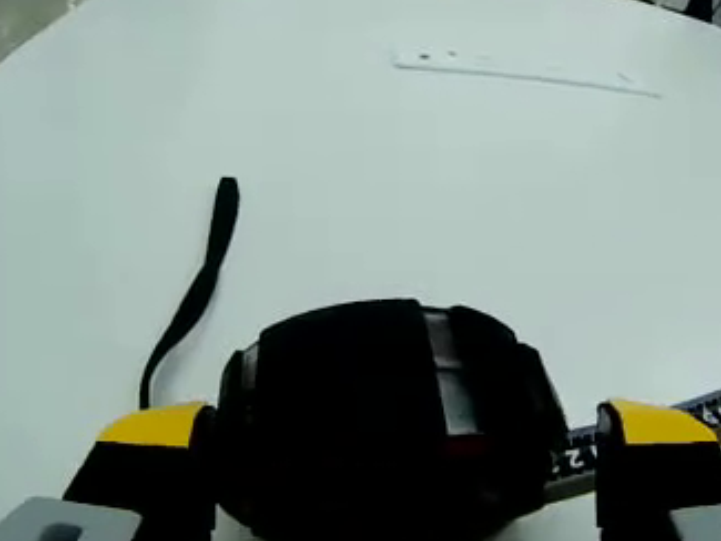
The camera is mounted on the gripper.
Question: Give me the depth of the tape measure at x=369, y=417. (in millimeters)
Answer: Roughly 80 mm from the viewpoint.

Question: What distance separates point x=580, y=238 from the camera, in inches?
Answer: It's 9.9 in away.

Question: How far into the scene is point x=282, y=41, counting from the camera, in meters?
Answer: 0.437 m, roughly.

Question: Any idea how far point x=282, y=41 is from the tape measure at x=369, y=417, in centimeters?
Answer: Looks like 44.8 cm.

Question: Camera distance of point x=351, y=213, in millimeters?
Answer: Roughly 256 mm.

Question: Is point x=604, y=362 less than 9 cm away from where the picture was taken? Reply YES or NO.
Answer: NO

